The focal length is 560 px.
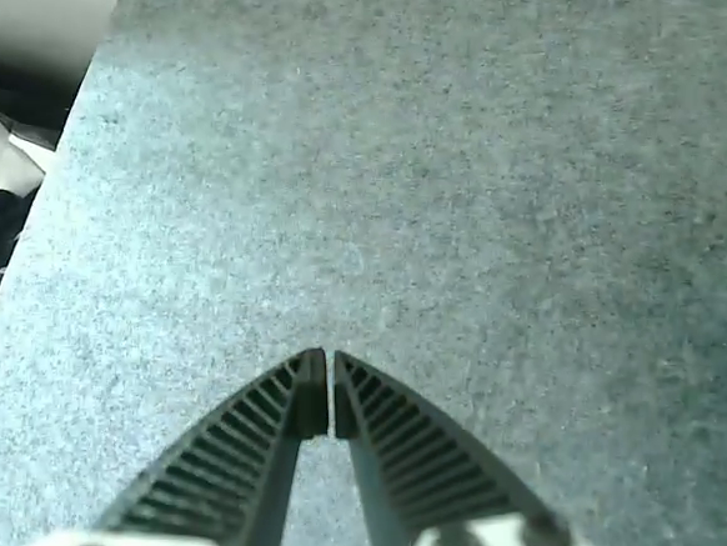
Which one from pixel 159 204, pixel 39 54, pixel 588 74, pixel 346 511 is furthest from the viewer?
pixel 39 54

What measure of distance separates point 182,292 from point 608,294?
280mm

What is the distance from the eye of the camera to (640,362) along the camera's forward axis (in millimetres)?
315

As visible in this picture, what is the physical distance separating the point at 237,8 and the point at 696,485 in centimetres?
46.6

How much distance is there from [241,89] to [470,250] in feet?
0.743

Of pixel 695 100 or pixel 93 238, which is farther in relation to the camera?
pixel 93 238

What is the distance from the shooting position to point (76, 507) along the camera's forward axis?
37.1 centimetres

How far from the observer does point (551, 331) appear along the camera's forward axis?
1.088 feet

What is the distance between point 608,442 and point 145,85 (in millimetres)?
432

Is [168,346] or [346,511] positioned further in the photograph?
[168,346]

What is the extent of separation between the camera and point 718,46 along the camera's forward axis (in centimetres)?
36.1

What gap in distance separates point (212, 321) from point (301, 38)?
23.3cm

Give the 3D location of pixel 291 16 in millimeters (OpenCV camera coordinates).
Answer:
(-58, -206, 455)

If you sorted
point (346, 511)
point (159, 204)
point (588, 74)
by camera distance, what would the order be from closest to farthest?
point (346, 511) < point (588, 74) < point (159, 204)

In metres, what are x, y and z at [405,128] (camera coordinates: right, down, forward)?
(0.030, -0.102, 0.398)

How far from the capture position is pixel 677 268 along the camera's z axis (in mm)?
326

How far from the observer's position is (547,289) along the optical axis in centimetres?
34.0

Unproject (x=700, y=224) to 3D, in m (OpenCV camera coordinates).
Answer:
(0.195, -0.028, 0.330)

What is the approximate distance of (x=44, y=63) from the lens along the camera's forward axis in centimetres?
66.4

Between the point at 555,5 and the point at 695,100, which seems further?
the point at 555,5

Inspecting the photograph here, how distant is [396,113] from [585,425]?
0.239 m

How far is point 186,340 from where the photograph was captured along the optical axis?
1.274ft

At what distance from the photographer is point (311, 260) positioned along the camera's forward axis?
0.384 metres
